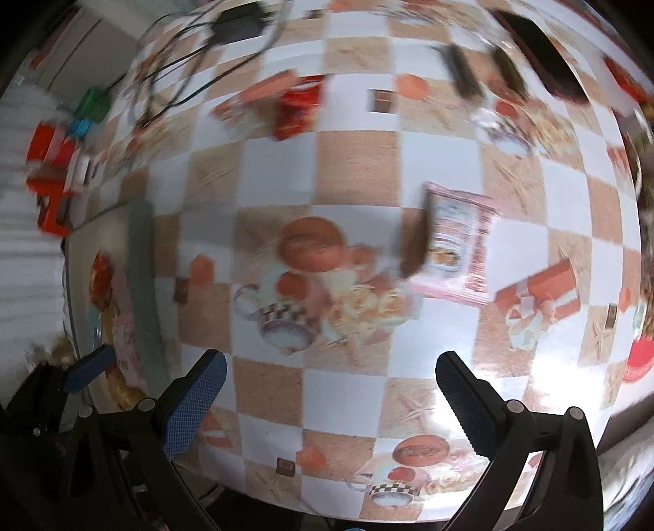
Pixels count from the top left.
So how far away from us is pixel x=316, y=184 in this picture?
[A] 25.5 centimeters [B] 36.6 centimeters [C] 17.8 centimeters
C
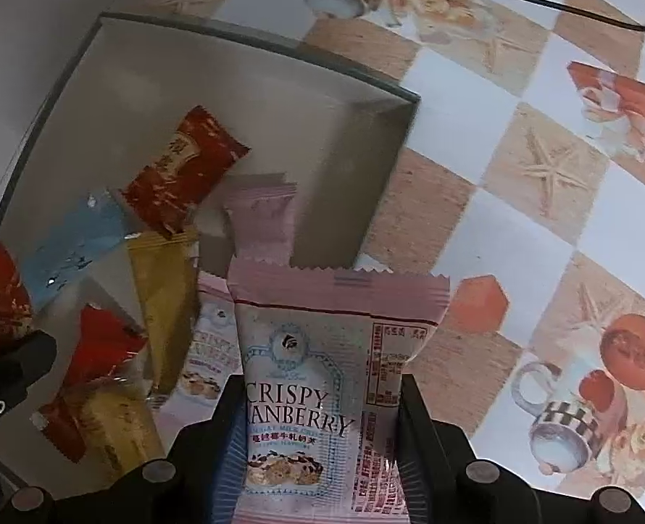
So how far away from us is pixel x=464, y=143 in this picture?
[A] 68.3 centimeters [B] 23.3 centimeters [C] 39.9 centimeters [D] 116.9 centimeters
B
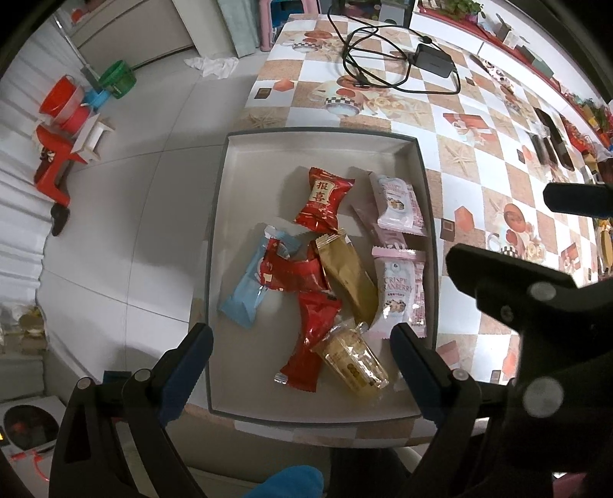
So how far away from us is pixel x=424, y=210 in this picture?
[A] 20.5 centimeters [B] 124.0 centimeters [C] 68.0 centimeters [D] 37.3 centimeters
A
